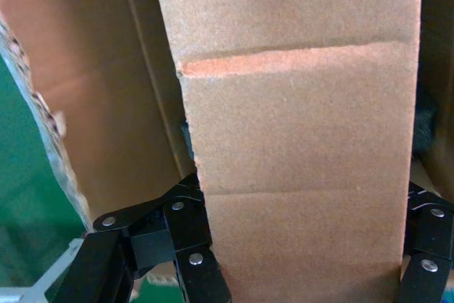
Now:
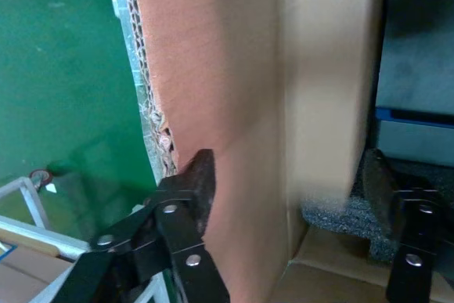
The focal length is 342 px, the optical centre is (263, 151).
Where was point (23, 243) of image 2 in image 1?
out of view
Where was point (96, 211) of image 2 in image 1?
[30, 262]
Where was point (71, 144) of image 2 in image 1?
out of view
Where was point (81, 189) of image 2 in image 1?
[10, 242]
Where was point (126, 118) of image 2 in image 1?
[46, 157]
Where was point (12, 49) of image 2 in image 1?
out of view
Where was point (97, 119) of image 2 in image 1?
[15, 164]
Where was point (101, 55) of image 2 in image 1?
[8, 98]
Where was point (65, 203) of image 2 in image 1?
out of view
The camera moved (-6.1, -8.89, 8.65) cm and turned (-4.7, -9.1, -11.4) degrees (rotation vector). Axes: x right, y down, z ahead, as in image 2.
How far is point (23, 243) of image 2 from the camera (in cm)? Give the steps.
In image 1: out of view, so can't triangulate
Depth ≈ 101.1 cm
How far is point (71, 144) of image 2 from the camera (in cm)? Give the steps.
In image 1: out of view, so can't triangulate
Depth ≈ 124.4 cm
